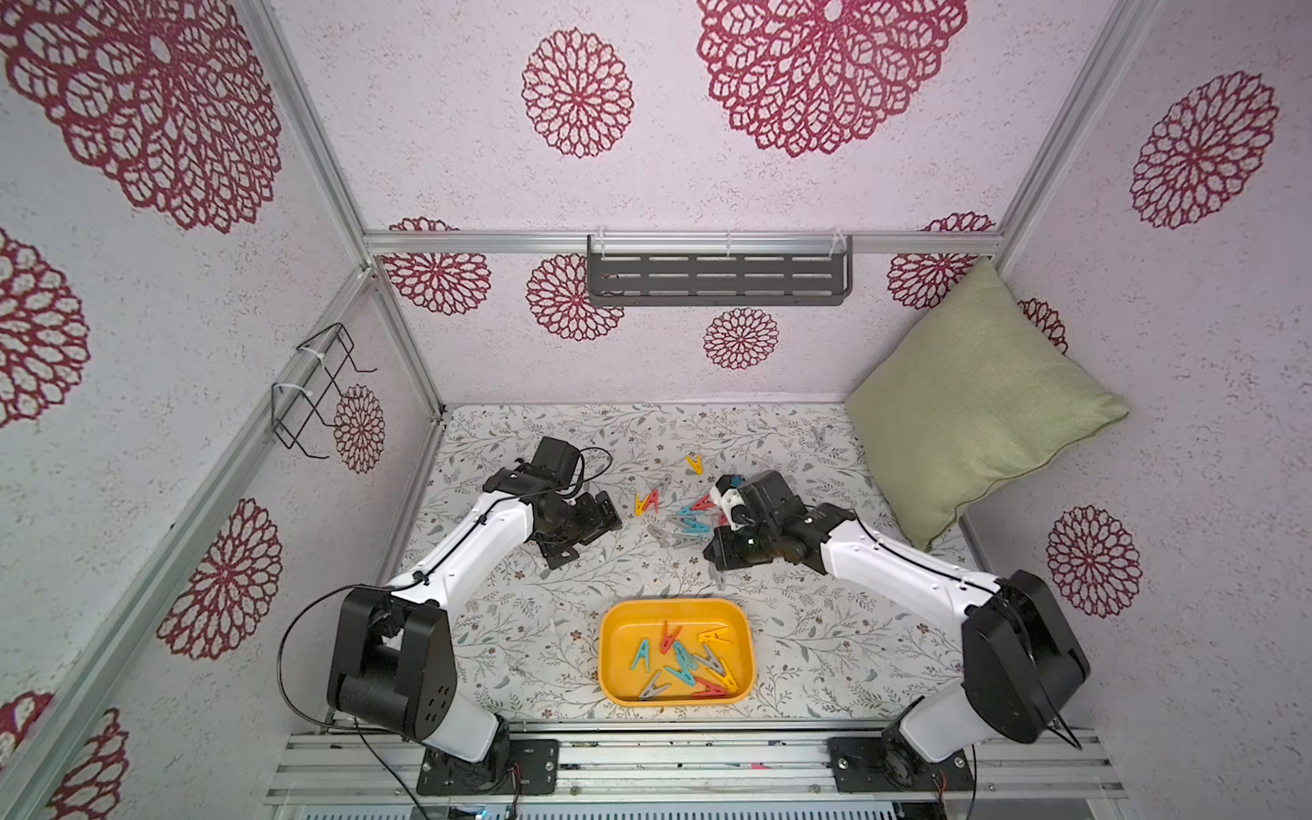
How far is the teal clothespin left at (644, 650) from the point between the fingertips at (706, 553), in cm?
19.3
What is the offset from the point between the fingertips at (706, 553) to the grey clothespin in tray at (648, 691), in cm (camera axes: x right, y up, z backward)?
-9.7, -21.2, 5.3
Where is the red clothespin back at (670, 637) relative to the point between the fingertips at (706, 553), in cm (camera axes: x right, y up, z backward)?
-6.0, -14.5, -0.6
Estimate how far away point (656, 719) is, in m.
0.81
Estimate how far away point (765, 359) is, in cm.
120.2
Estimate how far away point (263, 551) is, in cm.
73.6
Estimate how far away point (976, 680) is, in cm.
47.2
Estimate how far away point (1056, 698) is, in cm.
45.4
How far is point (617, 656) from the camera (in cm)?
86.4
